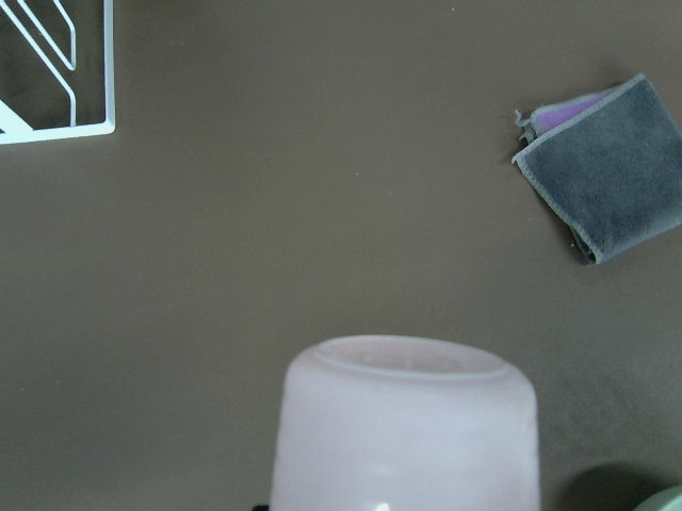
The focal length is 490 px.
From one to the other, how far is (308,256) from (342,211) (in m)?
0.044

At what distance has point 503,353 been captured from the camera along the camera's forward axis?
362 mm

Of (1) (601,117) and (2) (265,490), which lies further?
(1) (601,117)

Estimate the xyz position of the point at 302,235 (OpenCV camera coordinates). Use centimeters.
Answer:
(-3.1, -1.4, 37.8)

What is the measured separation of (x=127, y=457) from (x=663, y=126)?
0.478m

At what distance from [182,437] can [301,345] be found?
102mm

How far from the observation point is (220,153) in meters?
0.391

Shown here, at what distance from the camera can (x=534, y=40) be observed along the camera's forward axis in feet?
1.390

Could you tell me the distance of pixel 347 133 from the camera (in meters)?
0.399

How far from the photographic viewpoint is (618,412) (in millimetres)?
355

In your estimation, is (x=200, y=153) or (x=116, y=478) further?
(x=200, y=153)

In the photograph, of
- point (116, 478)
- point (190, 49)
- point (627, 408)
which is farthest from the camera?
point (190, 49)

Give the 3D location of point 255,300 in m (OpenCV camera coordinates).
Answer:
(-0.065, 0.035, 0.365)

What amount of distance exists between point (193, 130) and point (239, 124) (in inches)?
1.44

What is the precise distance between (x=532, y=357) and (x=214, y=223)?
0.258 meters

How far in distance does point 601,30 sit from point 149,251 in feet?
1.385

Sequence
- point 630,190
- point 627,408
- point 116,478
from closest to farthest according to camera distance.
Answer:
1. point 116,478
2. point 627,408
3. point 630,190

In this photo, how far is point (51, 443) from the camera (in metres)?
0.337

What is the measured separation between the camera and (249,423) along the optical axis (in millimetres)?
345

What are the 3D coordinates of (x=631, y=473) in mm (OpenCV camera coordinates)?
(203, 155, 345)

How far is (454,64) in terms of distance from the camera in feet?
1.366

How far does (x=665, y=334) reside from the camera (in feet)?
1.209

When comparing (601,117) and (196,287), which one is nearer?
(196,287)
